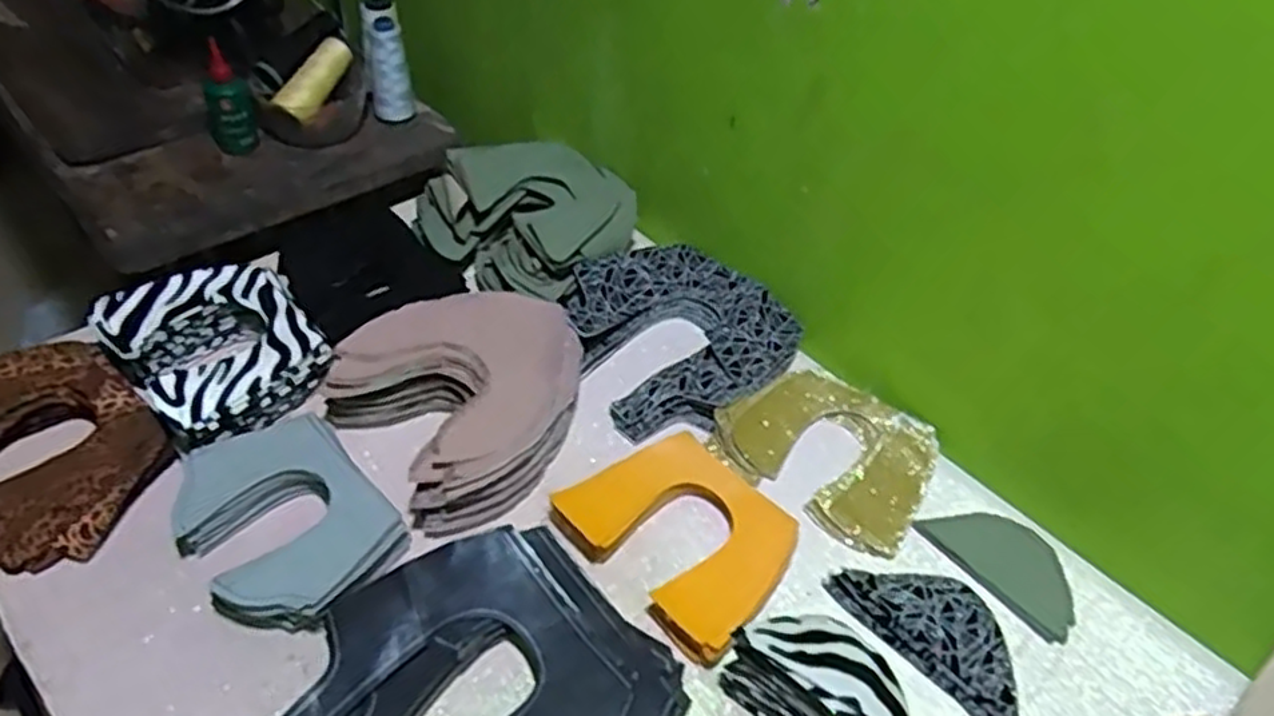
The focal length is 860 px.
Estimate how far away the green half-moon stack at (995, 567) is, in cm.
63.8
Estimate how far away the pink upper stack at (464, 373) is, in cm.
67.9
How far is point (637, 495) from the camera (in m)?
0.605
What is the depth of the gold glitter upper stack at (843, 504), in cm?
69.1
